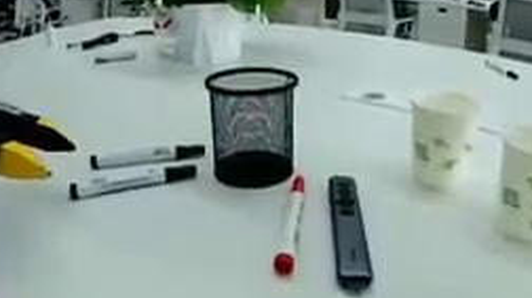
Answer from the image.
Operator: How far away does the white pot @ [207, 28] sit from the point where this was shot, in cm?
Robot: 86.8
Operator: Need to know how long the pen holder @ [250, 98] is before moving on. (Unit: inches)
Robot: 4.8
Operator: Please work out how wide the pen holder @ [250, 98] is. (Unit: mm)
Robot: 75
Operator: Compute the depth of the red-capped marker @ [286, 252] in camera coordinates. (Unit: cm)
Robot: 31.9
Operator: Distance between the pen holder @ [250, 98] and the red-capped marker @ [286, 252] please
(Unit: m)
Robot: 0.143
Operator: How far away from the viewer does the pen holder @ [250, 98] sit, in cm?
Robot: 38.6
